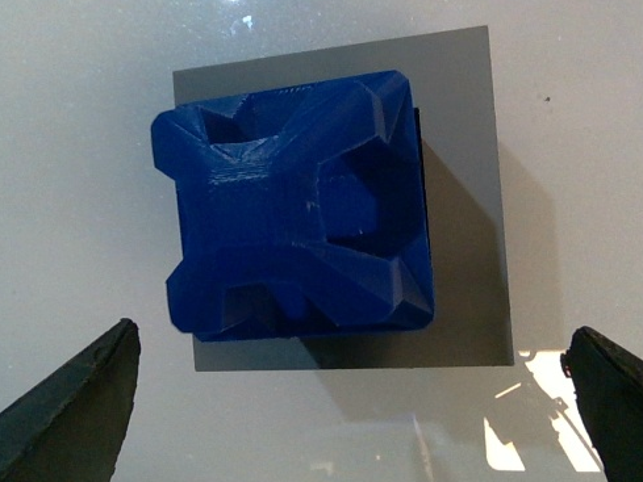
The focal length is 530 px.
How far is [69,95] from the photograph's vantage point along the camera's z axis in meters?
0.245

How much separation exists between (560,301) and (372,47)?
0.419 feet

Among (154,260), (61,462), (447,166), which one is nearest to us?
(61,462)

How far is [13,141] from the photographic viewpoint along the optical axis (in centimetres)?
25.1

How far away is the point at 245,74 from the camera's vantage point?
0.147 metres

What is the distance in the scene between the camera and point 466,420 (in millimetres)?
215

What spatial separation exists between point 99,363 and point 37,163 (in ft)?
0.662

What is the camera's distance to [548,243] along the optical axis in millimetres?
206

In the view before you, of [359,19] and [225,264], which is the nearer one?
[225,264]

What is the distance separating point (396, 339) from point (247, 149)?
0.254 ft

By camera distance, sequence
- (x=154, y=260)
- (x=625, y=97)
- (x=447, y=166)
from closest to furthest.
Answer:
(x=447, y=166)
(x=625, y=97)
(x=154, y=260)

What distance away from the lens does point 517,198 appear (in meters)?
0.208

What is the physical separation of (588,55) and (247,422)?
20.6cm

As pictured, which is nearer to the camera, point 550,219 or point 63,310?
point 550,219

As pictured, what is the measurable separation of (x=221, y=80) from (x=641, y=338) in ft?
0.590

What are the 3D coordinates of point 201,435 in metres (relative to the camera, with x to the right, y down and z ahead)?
(-0.054, 0.088, 0.237)

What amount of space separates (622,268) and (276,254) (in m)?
0.174

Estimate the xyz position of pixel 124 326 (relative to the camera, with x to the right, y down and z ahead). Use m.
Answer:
(-0.036, 0.016, 0.095)

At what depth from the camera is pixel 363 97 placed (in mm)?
82

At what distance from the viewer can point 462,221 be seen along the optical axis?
0.136 meters

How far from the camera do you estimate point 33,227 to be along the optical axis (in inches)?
9.81

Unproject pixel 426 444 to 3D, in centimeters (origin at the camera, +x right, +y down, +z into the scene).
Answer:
(4.3, 8.4, 21.8)

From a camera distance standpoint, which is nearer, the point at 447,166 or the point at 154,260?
the point at 447,166
